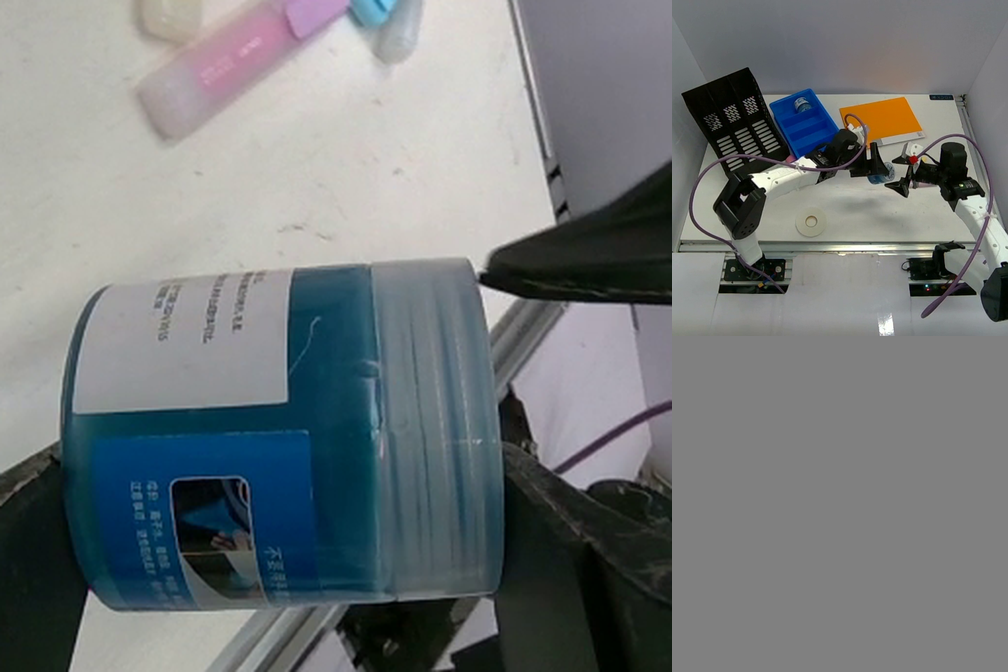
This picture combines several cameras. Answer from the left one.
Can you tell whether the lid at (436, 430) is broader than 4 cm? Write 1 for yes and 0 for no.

0

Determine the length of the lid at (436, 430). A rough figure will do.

approx. 6 cm

